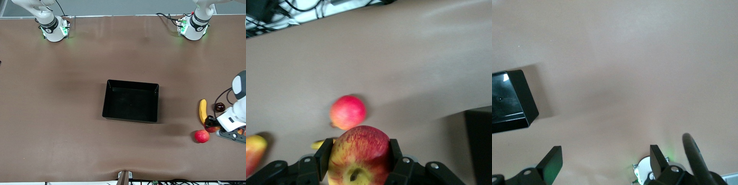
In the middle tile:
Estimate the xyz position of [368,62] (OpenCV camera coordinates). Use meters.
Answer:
(-0.005, -0.080, 0.374)

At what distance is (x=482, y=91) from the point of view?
383 mm

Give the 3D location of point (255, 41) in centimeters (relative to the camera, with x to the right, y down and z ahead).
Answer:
(-28.4, -13.1, 36.7)

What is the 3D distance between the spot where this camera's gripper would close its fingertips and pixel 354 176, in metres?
0.040

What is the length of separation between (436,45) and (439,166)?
1.142 ft

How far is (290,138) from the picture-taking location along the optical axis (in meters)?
0.369

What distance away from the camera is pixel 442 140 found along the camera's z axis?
1.247 feet

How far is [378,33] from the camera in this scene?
0.375 meters

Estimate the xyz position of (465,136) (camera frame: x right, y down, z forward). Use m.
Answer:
(0.247, 0.109, 0.382)

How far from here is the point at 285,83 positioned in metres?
0.368

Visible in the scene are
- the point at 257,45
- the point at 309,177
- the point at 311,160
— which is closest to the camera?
the point at 309,177

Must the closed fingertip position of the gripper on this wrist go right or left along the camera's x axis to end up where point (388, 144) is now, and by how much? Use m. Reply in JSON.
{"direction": "right", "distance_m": 0.028}

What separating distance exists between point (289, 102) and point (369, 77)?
0.210m

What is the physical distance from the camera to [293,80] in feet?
1.210

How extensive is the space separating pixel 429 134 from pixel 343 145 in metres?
0.307

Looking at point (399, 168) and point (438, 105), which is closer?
point (399, 168)

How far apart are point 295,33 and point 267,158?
31.9cm

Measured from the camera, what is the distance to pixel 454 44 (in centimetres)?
38.0

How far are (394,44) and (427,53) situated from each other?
8.7 centimetres

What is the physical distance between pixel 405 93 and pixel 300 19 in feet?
1.067

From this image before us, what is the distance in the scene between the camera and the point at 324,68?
371 mm

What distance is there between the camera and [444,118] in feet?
1.247

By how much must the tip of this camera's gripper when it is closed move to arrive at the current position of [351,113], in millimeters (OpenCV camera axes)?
(-27, -24, 139)

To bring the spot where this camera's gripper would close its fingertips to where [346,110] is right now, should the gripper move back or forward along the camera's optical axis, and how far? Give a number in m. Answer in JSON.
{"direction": "forward", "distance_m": 0.138}

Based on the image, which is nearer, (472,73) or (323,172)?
(323,172)

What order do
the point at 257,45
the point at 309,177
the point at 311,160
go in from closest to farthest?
the point at 309,177 < the point at 311,160 < the point at 257,45

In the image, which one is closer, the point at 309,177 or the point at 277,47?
the point at 309,177
